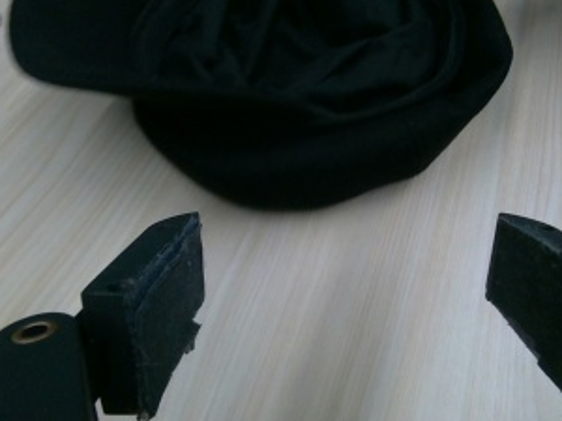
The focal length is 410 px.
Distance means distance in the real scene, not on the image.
**dist point (49, 120) to point (0, 42)? Answer in a sentence.**
My estimate is 108 millimeters.

**which is nearer, point (529, 165) or point (341, 384)
Answer in a sentence.**
That would be point (341, 384).

**I need to know: is point (49, 120) over 700 millimeters from the camera?**
no

**How far is it from point (529, 165) over to point (341, 384)? Tell me briefly.**
About 164 millimeters apart.

**Not the pixel distance, the real one: how far is point (422, 275) from point (281, 320)? Tell me briefly.**
Roughly 74 millimeters.

**Out of point (281, 320) and point (296, 64), which is closer in? Answer in a sentence.**
Point (281, 320) is closest.

**I want to know how far point (0, 42) is from the camera. Tell me briefly.**
330 millimeters, roughly.

